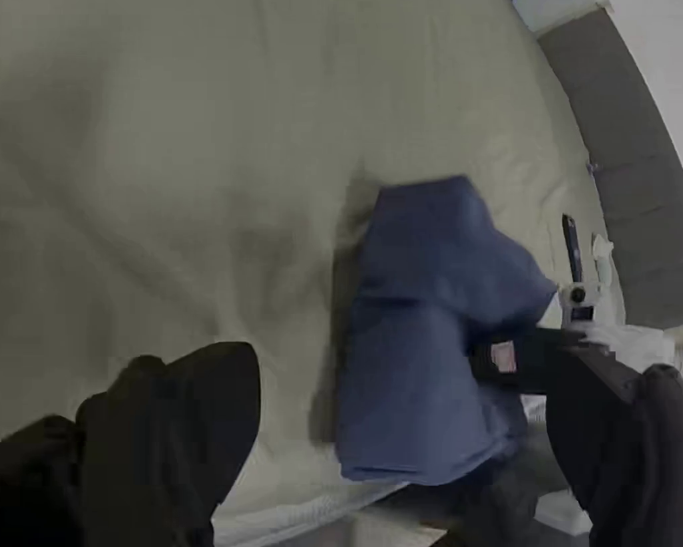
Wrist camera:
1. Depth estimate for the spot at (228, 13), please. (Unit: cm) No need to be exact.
17 cm from the camera.
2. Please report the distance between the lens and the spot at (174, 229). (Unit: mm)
It's about 144 mm away.
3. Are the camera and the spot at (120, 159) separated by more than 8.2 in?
no
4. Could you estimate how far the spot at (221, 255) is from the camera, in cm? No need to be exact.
Looks like 16 cm.
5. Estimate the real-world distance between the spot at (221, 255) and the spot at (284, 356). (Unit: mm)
Close to 54 mm.
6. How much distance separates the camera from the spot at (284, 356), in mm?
It's roughly 175 mm from the lens.
